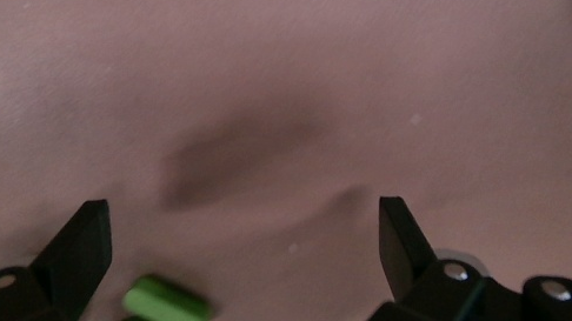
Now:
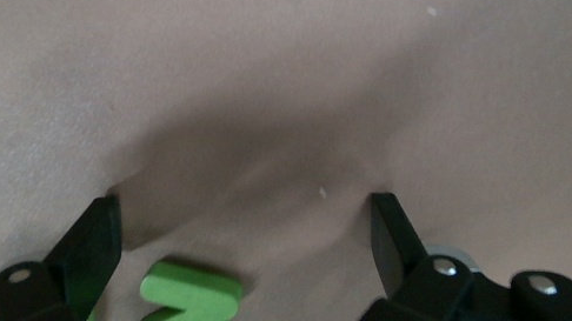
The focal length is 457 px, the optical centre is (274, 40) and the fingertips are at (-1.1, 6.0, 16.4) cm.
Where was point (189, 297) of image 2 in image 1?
[164, 314]
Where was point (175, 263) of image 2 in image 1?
[157, 281]
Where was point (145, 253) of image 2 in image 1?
[129, 267]
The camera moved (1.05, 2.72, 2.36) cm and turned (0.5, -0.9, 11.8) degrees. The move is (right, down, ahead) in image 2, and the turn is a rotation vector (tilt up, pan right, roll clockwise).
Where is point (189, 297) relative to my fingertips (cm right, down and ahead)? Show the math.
Same point in image 1: (164, 314)
Lens distortion: small
With the camera's turn undone = (164, 314) rotated by (-0.5, 0.9, -11.8) degrees = (230, 335)
Parallax in x = 230 - 189 = 41 px
Pixels from centre = 230 - 274 = -44 px
Depth = (focal length * move right - pixels from centre * move ahead) / parallax = (457 * 1.05 - (-44) * 2.36) / 41 = (479.85 - (-103.84)) / 41 = 583.69 / 41 = 14.2 cm
Right of the camera = (x - centre x) * depth / focal length = (189 - 274) * 14.2 / 457 = -2.6 cm
Down from the camera = (y - centre y) * depth / focal length = (297 - 40) * 14.2 / 457 = 8.0 cm
Offset = (right, down, depth) - fingertips = (-2.6, 8.0, 14.2) - (-1.1, 6.0, 16.4) = (-1.5, 2.0, -2.2) cm
Between the fingers? no
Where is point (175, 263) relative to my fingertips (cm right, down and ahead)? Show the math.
Same point in image 1: (157, 281)
Lens distortion: small
With the camera's turn undone = (157, 281) rotated by (-0.5, 0.9, -11.8) degrees = (216, 304)
Parallax in x = 216 - 175 = 41 px
Pixels from centre = 216 - 274 = -58 px
Depth = (focal length * move right - pixels from centre * move ahead) / parallax = (457 * 1.05 - (-58) * 2.36) / 41 = (479.85 - (-136.88)) / 41 = 616.73 / 41 = 15.0 cm
Right of the camera = (x - centre x) * depth / focal length = (175 - 274) * 15.0 / 457 = -3.2 cm
Down from the camera = (y - centre y) * depth / focal length = (263 - 40) * 15.0 / 457 = 7.3 cm
Offset = (right, down, depth) - fingertips = (-3.2, 7.3, 15.0) - (-1.1, 6.0, 16.4) = (-2.1, 1.3, -1.4) cm
Between the fingers? maybe
